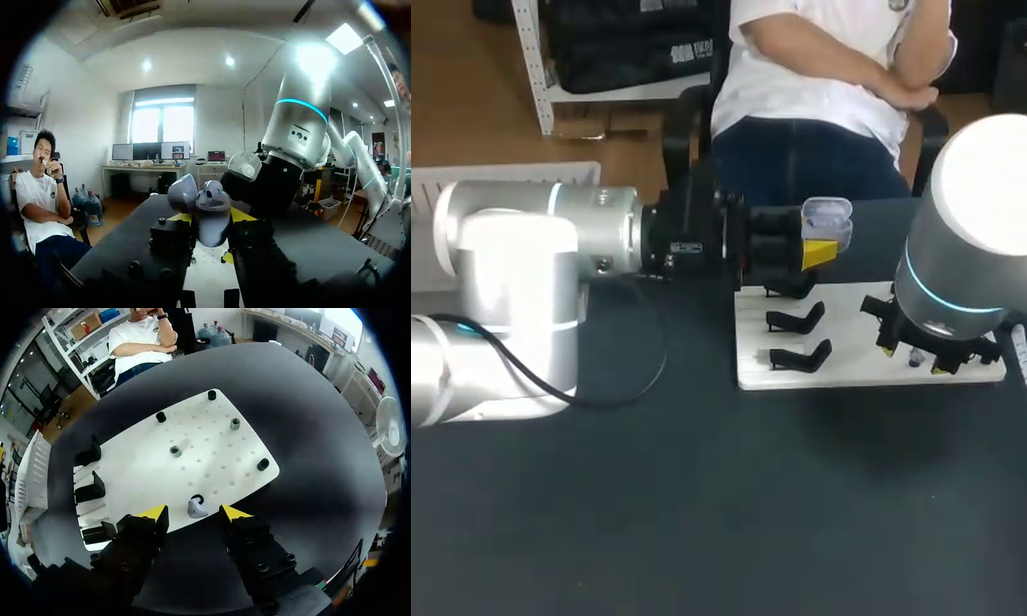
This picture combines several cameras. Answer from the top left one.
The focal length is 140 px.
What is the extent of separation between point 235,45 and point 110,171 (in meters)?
3.40

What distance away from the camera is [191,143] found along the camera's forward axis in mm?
2812

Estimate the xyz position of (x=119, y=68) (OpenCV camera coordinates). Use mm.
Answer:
(-1722, -1643, 1667)

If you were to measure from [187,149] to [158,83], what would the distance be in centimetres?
165.1

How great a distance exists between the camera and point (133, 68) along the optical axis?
1.81 m

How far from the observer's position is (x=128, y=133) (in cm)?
270.7

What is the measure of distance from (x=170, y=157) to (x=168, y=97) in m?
1.40

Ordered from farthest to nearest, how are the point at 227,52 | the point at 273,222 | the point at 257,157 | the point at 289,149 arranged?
the point at 227,52 > the point at 257,157 > the point at 273,222 > the point at 289,149

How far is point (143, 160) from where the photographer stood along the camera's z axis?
239.8 cm

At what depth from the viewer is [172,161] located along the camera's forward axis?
245.6 cm

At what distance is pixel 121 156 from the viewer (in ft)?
7.75

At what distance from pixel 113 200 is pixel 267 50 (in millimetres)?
3936

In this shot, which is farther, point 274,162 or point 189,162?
point 189,162

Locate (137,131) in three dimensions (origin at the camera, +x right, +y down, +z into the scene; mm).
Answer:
(-1738, -593, 2811)

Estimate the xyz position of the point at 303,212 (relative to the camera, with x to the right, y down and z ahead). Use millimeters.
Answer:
(343, 209, 391)

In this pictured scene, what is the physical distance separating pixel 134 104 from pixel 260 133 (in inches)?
121.81

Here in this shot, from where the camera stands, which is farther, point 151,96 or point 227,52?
point 151,96

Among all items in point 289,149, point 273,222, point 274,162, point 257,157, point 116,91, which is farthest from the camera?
point 116,91

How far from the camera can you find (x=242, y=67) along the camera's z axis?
2107 mm

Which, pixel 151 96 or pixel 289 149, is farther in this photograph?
pixel 151 96

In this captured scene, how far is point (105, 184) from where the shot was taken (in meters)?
2.14

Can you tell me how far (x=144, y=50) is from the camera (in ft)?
4.69

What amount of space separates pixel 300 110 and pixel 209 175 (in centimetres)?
227.1
